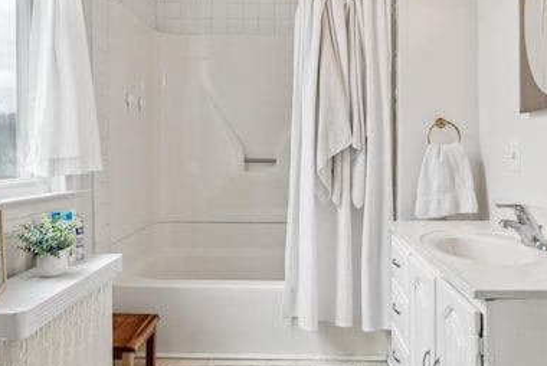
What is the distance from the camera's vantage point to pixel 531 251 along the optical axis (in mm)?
1642

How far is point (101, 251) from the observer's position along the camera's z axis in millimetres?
2587

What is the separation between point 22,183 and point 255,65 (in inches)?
76.6

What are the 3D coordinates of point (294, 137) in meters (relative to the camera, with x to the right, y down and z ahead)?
(0.10, -0.23, 2.51)

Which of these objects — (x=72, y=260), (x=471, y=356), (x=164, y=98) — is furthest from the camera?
(x=164, y=98)

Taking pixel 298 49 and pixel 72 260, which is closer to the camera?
pixel 72 260

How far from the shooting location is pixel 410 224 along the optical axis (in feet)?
7.08

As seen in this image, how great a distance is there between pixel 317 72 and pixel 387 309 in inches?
47.0

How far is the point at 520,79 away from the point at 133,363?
1956 millimetres

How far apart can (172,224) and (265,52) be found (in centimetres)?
137

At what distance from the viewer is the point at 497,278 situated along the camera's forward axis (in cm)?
124

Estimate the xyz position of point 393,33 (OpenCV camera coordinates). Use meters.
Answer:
(0.60, -0.74, 2.47)

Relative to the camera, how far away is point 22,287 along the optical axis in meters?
1.58

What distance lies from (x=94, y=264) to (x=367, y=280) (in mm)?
1271

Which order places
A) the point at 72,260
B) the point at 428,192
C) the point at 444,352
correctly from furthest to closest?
the point at 428,192 → the point at 72,260 → the point at 444,352

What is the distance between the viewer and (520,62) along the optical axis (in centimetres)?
187

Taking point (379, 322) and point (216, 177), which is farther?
point (216, 177)

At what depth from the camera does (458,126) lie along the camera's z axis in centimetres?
236

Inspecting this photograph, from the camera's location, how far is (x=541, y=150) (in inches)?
69.9

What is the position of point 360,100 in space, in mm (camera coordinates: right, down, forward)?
(424, -404, 2430)

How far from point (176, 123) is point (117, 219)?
0.99 m

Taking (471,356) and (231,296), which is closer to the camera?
(471,356)

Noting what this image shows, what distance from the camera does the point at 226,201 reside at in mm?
3585
